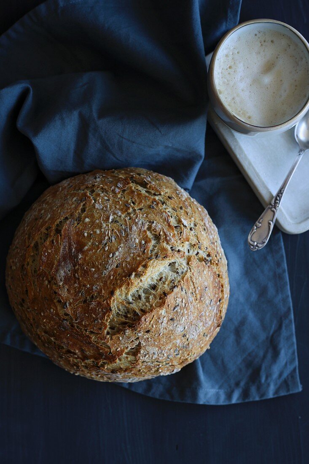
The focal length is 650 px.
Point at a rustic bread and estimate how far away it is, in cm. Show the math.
Position in the image: (117, 275)
Opposite edges: (15, 233), (221, 318)
Size in pixels = √((221 − 15)² + (318 − 233)²) = 223 px
True size ≈ 18.2 cm
Distance = focal length × true size / size in pixels = 650 × 18.2 / 223 = 53.0 cm
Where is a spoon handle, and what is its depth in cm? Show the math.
Position in the image: (270, 213)
Opposite edges: (252, 250), (302, 149)
Size in pixels = √((302 − 252)² + (250 − 149)²) = 113 px
True size ≈ 10.5 cm
Distance = focal length × true size / size in pixels = 650 × 10.5 / 113 = 60.4 cm
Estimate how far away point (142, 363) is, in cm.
53.8
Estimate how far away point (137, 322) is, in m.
0.518
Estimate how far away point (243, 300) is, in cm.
62.8
